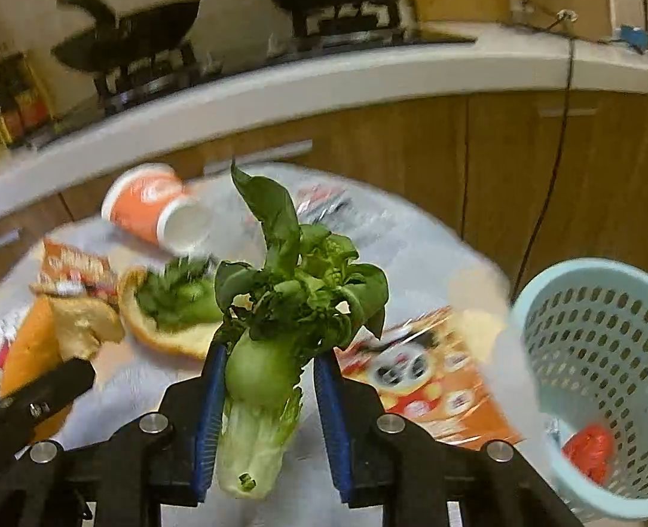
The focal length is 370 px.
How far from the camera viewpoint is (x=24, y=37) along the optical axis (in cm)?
63.6

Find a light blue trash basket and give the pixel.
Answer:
(603, 266)

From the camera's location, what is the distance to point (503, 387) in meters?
0.19

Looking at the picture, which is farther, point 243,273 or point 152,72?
point 152,72

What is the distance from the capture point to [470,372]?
0.610ft

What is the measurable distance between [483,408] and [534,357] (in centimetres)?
26.7

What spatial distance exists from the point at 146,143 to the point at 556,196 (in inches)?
26.49

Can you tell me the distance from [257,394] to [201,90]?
441 mm

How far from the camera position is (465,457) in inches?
2.79

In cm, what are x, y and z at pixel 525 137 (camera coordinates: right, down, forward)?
(31.9, -19.3, 48.9)

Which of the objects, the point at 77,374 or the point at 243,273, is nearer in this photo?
the point at 243,273

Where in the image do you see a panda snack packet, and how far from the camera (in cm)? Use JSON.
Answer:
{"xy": [424, 380], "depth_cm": 19.6}

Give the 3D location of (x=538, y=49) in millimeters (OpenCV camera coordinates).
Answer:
(343, -321, 424)

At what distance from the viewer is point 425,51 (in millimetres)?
418

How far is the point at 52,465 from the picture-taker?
49 mm

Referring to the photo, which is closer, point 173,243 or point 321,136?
point 173,243

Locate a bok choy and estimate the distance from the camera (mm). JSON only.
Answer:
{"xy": [268, 374], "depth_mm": 96}

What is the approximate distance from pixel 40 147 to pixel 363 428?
0.61 metres

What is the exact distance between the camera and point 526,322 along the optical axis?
29.7 centimetres

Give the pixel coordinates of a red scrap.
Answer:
(588,445)

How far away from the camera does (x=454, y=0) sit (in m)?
0.77
